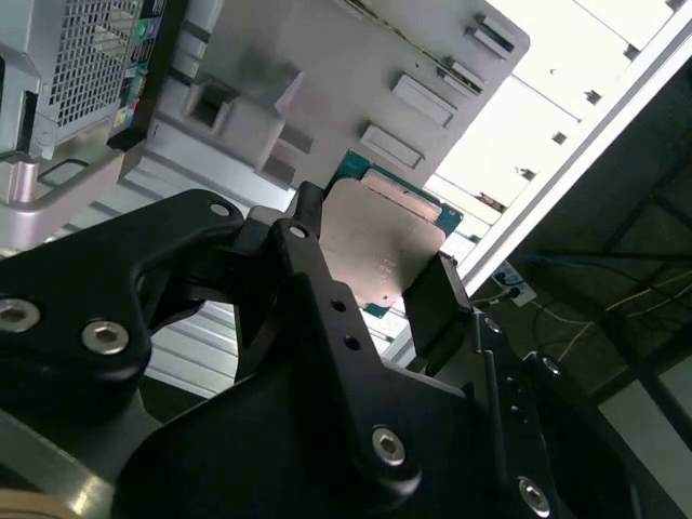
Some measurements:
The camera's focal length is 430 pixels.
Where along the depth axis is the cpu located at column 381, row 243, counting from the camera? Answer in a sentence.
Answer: The camera is separated from the cpu located at column 381, row 243 by 5.9 inches.
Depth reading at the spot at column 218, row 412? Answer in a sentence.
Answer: The camera is separated from the spot at column 218, row 412 by 2.6 inches.
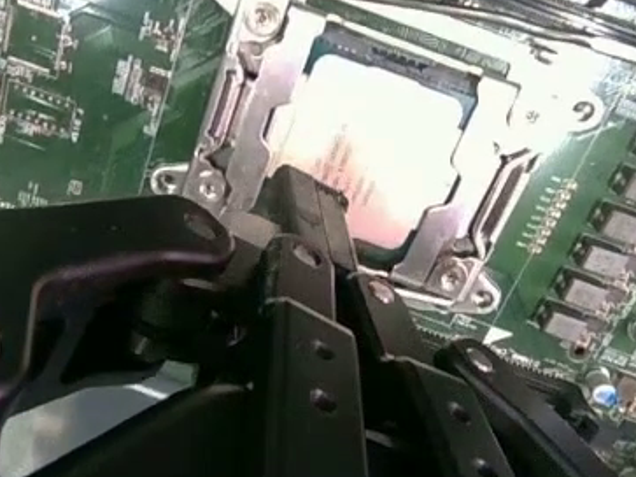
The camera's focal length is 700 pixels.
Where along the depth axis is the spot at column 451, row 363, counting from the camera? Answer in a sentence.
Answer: The camera is separated from the spot at column 451, row 363 by 4.8 inches.
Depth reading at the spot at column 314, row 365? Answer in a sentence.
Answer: The camera is separated from the spot at column 314, row 365 by 3.6 inches.
